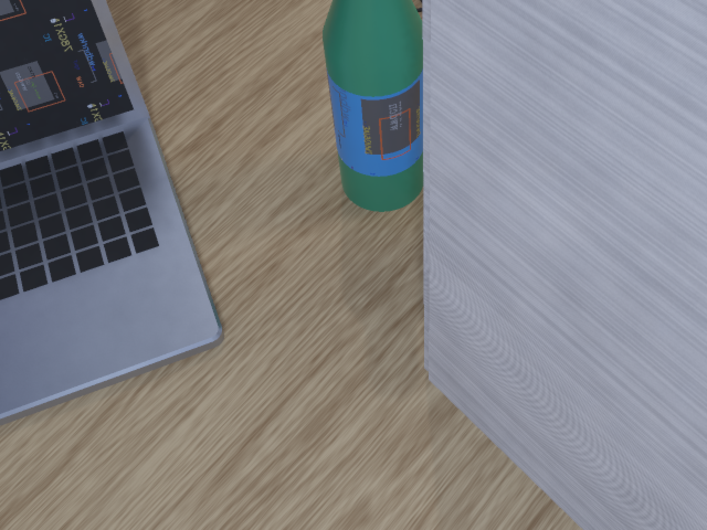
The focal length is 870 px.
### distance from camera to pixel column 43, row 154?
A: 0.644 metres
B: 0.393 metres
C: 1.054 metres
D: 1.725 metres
A

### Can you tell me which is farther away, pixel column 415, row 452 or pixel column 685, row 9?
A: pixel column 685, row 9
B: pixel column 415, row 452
B

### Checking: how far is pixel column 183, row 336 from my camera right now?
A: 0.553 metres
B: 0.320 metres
A

